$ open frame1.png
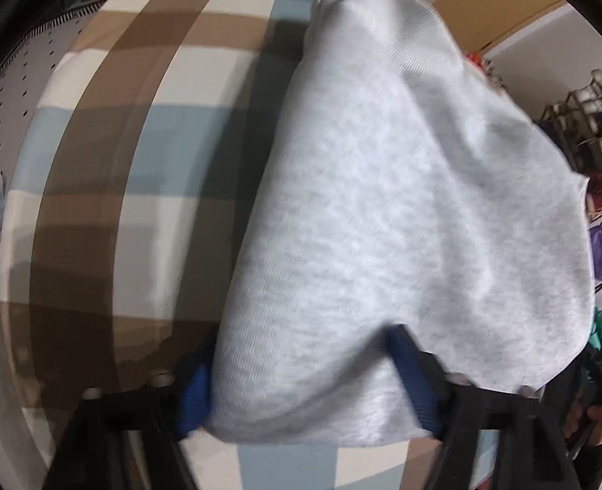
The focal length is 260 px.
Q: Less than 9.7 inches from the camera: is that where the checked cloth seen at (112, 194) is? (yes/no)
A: yes
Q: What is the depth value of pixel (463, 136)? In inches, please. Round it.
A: 6 inches
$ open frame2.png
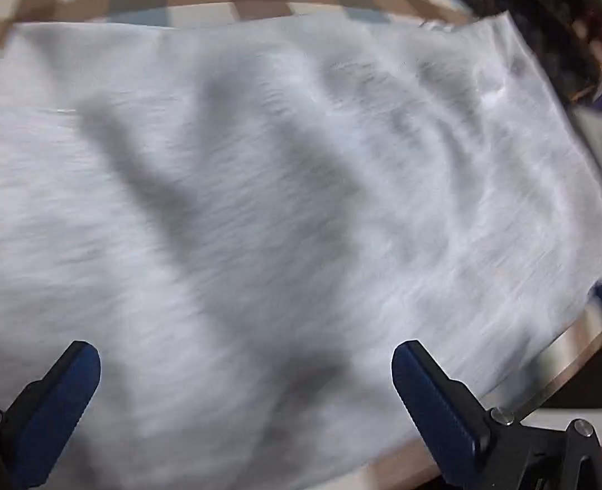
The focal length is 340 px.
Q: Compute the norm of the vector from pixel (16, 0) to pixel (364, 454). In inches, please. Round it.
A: 23 inches
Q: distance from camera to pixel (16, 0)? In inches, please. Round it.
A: 9 inches
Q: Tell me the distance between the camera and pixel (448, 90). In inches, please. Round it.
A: 11 inches
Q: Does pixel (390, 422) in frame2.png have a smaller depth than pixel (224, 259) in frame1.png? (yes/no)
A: no
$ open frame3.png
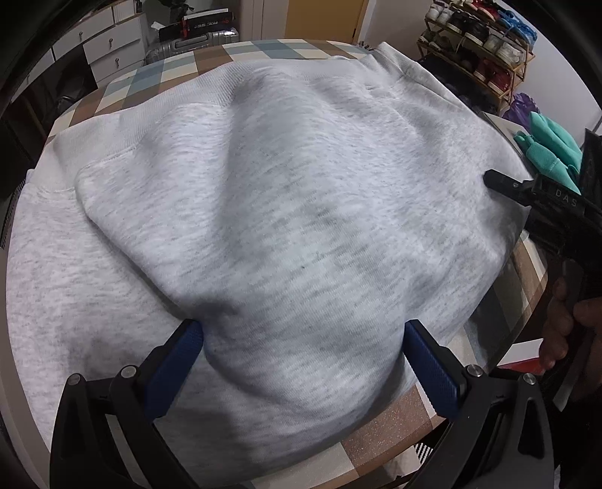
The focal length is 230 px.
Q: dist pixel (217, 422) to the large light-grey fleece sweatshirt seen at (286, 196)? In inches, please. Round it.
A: 4 inches
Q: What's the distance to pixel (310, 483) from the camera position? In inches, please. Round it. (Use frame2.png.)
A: 7 inches
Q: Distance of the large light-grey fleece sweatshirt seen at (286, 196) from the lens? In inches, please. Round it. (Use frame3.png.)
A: 4 inches
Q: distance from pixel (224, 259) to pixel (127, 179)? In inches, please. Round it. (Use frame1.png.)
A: 3 inches
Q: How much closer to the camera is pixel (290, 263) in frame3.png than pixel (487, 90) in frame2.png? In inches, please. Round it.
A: 8 inches
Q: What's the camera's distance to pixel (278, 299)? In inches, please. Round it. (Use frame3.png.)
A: 3 inches
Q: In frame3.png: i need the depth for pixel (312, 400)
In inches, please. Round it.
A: 3 inches
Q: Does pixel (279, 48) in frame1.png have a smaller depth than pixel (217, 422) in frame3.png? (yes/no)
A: no
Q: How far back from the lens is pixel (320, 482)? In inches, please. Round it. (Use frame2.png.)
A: 7 inches
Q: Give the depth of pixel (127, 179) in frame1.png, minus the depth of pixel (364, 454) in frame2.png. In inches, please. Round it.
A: -3 inches
